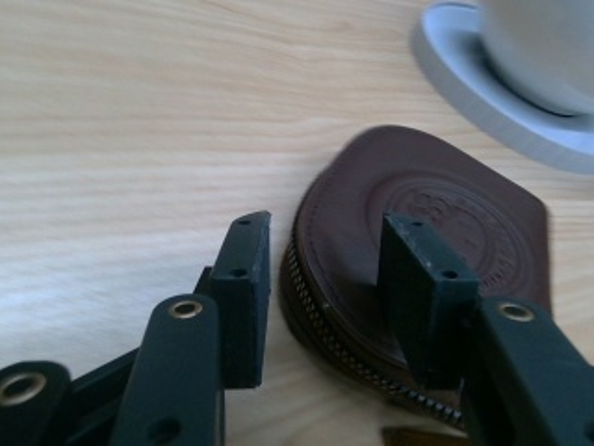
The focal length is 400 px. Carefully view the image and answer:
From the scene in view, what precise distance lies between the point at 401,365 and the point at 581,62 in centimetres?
20.8

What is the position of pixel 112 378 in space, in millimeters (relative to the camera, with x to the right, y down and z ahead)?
(-29, 24, 62)

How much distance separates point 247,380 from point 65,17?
0.183 meters

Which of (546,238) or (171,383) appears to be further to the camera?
(546,238)

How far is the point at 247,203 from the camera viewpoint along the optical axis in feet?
0.499

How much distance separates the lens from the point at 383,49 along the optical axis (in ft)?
0.857

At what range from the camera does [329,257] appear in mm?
98

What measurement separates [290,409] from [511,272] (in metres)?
0.075

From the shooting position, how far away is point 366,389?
0.413 feet

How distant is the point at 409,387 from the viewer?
90 mm

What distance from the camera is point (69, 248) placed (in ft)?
0.393

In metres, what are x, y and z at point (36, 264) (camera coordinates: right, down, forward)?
(-0.075, 0.012, 0.114)

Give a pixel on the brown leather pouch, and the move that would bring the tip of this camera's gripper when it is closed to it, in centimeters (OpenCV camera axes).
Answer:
(351,222), offset (0.7, -0.8, -0.8)

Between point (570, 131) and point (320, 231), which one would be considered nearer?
point (320, 231)

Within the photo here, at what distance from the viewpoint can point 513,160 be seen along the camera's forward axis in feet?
0.769

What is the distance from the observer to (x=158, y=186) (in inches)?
5.62

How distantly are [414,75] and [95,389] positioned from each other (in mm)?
251
